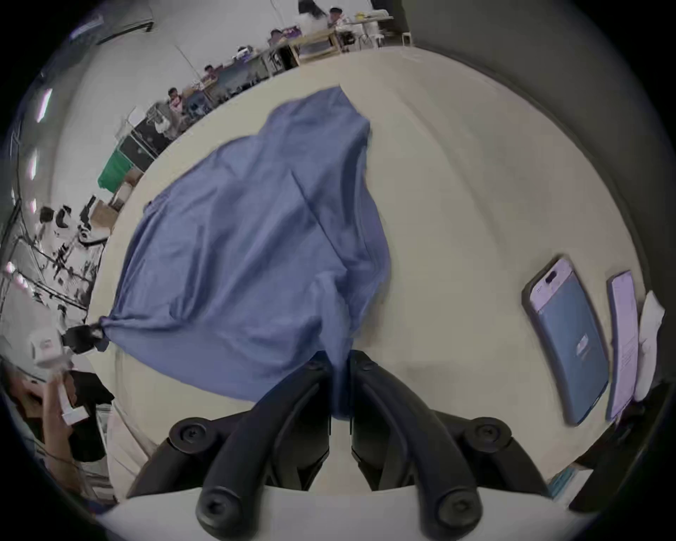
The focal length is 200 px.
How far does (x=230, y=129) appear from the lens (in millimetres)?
457

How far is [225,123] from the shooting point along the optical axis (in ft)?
1.708

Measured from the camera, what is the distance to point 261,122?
38.7 cm

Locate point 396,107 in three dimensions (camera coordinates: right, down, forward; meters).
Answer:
(0.106, -0.293, 0.270)

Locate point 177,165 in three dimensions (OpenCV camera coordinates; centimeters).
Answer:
(-59.7, -39.1, 51.8)

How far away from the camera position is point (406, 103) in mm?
268

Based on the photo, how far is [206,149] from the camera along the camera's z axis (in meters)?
0.449

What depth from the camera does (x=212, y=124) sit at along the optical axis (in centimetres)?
60.8

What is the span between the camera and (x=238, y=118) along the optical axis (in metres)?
0.487

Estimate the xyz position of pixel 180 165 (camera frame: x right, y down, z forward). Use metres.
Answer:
(-0.566, -0.380, 0.505)

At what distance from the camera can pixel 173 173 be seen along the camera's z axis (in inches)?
19.49

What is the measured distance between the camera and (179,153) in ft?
1.980
